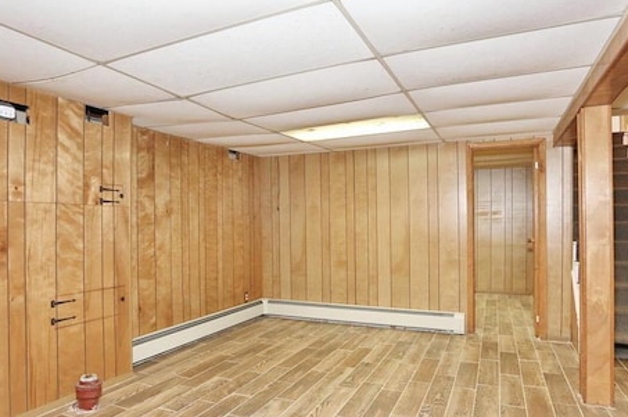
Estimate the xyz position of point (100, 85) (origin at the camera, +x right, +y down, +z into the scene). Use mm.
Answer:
(-1434, -824, 2720)

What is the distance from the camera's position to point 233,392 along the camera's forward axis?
3193 millimetres

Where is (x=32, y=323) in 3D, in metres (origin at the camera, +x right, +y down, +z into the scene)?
(-1.97, 0.81, 2.76)

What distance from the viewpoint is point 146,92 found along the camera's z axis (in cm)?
289

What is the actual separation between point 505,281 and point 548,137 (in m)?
3.75

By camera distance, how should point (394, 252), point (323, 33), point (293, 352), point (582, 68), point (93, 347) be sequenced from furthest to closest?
point (394, 252) > point (293, 352) > point (93, 347) > point (582, 68) > point (323, 33)

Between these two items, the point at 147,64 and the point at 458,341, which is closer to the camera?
the point at 147,64

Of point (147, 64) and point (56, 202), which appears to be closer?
point (147, 64)

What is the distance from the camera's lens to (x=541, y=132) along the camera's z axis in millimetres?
4536

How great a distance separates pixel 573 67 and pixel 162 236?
12.3 feet

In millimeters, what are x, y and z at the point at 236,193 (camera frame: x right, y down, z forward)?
(-1058, -200, 5504)

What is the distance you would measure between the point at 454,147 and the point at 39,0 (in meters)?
4.33

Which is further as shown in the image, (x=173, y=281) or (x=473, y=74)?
(x=173, y=281)

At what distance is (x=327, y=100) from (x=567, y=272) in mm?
3379

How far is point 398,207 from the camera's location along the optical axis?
523 centimetres

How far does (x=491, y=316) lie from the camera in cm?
582

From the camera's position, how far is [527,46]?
7.44 feet

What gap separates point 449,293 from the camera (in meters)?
4.94

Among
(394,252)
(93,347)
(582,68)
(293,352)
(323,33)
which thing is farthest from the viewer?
(394,252)

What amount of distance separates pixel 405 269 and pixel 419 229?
0.54 m

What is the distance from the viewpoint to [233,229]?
5.42 meters

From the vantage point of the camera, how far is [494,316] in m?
5.82

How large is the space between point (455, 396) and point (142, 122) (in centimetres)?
360
